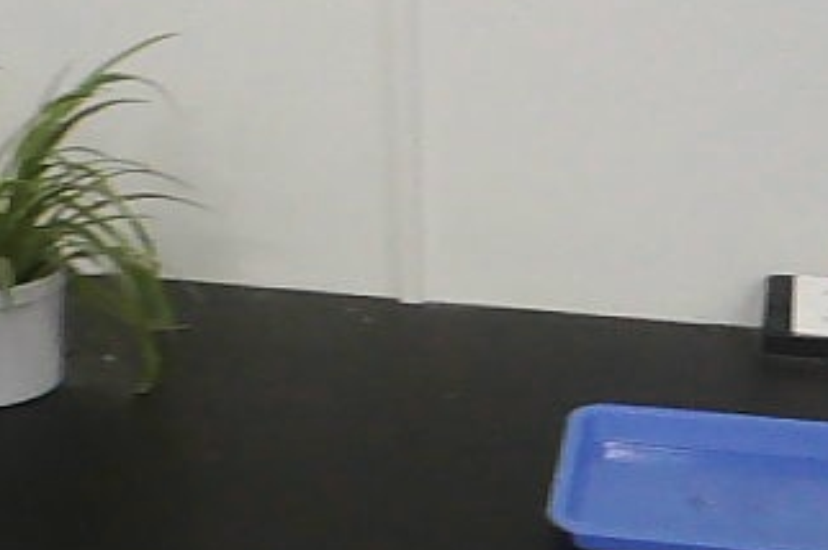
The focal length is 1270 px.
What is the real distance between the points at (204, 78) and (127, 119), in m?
0.121
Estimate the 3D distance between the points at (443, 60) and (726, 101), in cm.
32.4
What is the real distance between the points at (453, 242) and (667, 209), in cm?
26.0
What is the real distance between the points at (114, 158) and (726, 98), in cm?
75.2
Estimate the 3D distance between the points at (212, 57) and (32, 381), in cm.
46.6
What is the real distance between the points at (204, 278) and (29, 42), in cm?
35.6
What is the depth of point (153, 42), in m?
1.527
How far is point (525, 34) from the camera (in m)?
1.429
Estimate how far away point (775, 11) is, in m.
1.370
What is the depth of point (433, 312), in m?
1.581
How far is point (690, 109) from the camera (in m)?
1.427
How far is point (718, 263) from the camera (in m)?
1.489
